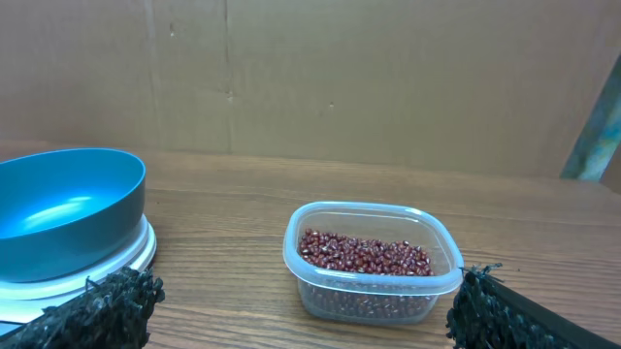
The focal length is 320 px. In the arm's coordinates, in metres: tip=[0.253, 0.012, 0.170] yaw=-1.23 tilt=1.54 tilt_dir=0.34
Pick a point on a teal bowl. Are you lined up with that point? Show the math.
Teal bowl: pixel (72, 193)
Where the gripper would land, going straight down: below the picture
Gap right in the picture ≈ -0.271 m
Gap up in the picture ≈ 0.244 m
Picture right, in the arm's axes = (cos(yaw), sin(yaw)) = (cos(-1.23), sin(-1.23)) = (0.334, -0.942)
Picture up, in the arm's axes = (-sin(yaw), cos(yaw)) = (0.942, 0.334)
Move = gap right * picture right + gap up * picture up = -0.271 * (0.334, -0.942) + 0.244 * (0.942, 0.334) = (0.139, 0.337) m
Target = tip + move = (0.253, 0.012) + (0.139, 0.337) = (0.392, 0.349) m
Length of the move = sqrt(0.139^2 + 0.337^2) = 0.365 m
Lined up (within 0.02 m)? 0.365 >= 0.02, so no
